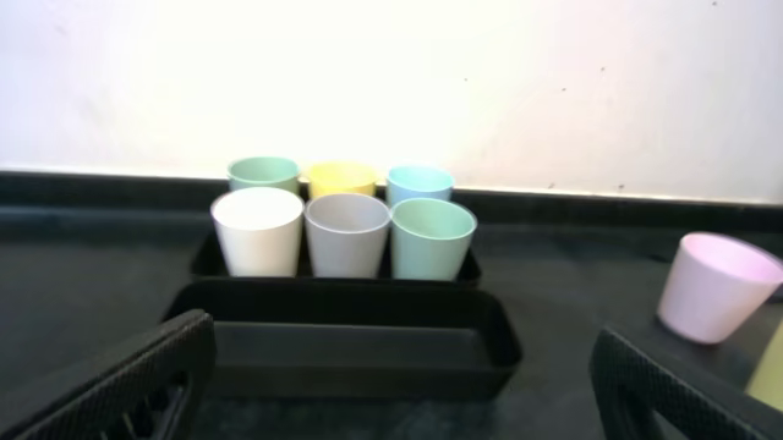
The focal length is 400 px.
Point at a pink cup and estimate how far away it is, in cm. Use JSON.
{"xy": [717, 284], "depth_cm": 34.1}
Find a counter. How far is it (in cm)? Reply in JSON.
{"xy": [85, 293], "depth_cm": 36.9}
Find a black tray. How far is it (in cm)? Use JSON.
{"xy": [206, 258], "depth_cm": 36.4}
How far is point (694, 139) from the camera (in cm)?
51.1
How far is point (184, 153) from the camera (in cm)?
49.8
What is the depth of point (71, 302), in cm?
35.8
